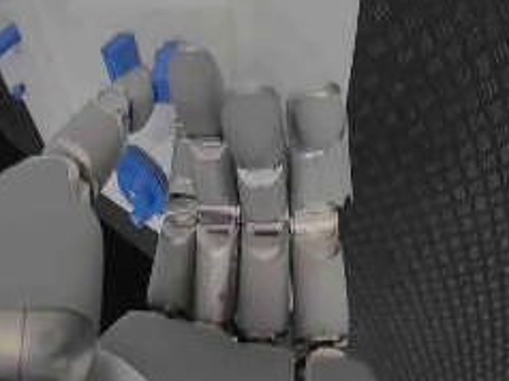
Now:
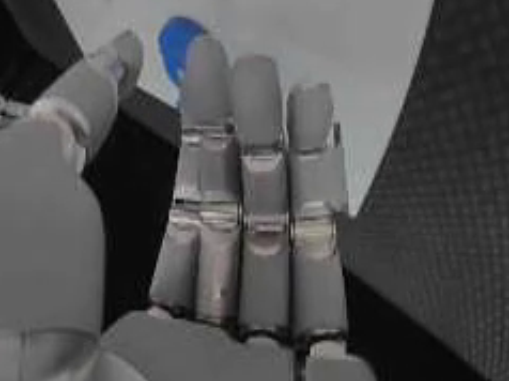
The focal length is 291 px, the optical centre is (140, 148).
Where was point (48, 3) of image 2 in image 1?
[20, 108]
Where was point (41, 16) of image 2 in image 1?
[14, 118]
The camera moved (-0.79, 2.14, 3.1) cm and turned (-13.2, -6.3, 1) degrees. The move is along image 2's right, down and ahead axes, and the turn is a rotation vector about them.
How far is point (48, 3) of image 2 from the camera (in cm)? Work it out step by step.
In image 1: (20, 108)
Lens distortion: too large to triangulate
Estimated depth ≈ 40.3 cm
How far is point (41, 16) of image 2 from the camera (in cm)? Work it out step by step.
In image 1: (14, 118)
Lens distortion: too large to triangulate
Estimated depth ≈ 47.3 cm
